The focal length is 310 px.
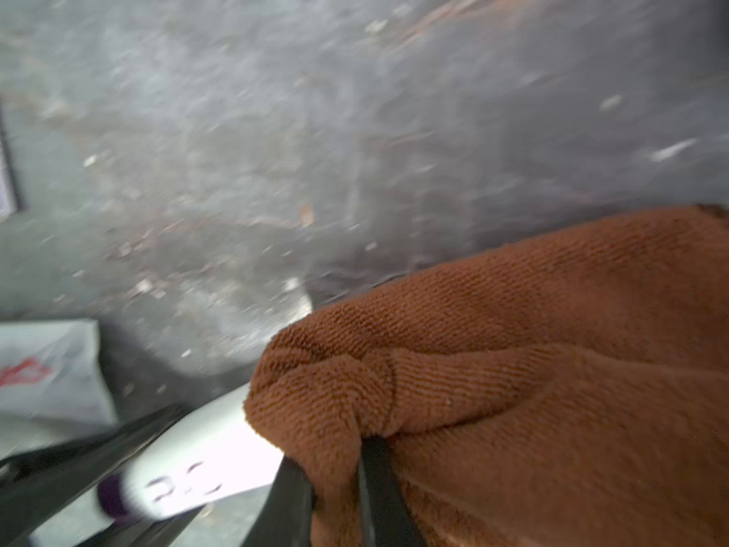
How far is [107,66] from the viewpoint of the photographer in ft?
0.309

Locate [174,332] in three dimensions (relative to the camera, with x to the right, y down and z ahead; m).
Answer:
(-0.080, 0.023, 0.121)

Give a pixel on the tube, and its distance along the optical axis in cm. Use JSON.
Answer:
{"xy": [194, 454], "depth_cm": 10.6}

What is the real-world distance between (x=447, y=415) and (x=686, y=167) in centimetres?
8.7

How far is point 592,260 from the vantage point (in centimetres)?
9.0

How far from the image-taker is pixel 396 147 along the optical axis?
0.308 ft

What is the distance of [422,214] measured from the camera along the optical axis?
9.9 centimetres

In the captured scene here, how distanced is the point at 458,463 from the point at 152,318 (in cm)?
12.3

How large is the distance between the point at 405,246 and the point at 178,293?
90 mm

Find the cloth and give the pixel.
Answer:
(563, 379)

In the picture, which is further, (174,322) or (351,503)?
(174,322)

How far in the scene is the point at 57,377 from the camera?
12.2 cm

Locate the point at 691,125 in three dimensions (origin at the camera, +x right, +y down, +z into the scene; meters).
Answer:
(0.082, -0.035, 0.086)

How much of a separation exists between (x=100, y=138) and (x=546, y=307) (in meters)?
0.157

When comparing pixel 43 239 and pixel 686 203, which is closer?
pixel 686 203

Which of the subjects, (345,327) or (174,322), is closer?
(345,327)

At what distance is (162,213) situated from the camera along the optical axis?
0.351 feet

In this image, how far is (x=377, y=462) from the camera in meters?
0.079

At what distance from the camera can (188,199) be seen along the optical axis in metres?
0.105
